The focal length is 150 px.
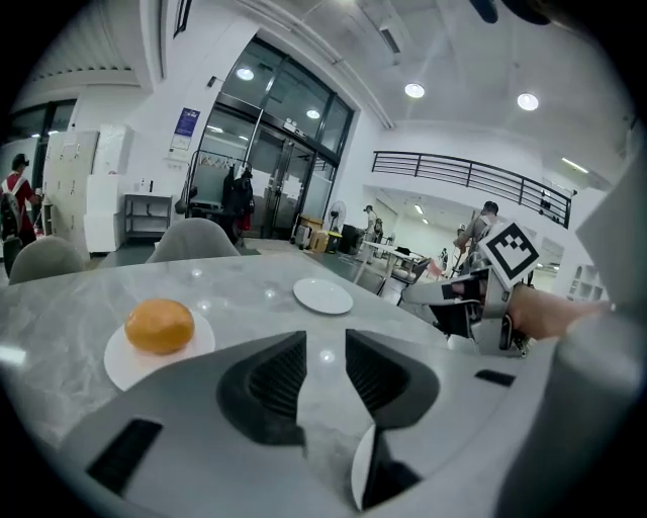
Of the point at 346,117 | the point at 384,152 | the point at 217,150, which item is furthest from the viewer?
the point at 384,152

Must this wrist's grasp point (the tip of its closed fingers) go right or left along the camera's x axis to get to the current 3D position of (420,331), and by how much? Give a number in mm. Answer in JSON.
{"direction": "right", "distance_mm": 243}

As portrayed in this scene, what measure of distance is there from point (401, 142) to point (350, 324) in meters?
6.04

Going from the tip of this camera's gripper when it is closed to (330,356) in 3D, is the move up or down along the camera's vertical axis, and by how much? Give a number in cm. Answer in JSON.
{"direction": "down", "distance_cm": 10.6}

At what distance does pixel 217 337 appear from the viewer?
0.19 m

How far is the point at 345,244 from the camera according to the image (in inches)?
176.11

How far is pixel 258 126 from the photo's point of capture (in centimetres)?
239.4

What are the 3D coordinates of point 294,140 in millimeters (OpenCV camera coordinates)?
(-699, -2768, 3041)

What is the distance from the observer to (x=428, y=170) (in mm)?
3645

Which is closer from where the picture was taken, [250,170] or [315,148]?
[250,170]

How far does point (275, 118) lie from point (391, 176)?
372.8cm

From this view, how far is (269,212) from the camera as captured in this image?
3.38m

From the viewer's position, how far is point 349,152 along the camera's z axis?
392.6 centimetres

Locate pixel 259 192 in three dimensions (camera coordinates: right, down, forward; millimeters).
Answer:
(-1418, -1414, 3034)

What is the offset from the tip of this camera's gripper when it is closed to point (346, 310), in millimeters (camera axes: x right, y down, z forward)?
(44, 73, 243)

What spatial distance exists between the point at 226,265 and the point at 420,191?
4997mm

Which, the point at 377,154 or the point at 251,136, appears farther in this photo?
the point at 377,154

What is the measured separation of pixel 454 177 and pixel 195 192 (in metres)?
5.96

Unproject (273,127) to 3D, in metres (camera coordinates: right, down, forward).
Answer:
(-1.094, -2.788, 2.607)

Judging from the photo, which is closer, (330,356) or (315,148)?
(330,356)

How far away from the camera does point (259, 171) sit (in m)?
2.85

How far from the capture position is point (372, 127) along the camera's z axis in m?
4.15

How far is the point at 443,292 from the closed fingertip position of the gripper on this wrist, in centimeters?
15.8

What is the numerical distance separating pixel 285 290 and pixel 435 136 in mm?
6000

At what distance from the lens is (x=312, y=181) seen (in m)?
3.92

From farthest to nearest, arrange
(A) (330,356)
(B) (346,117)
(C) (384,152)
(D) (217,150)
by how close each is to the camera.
(C) (384,152)
(B) (346,117)
(D) (217,150)
(A) (330,356)

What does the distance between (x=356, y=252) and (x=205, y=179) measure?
4.17 meters
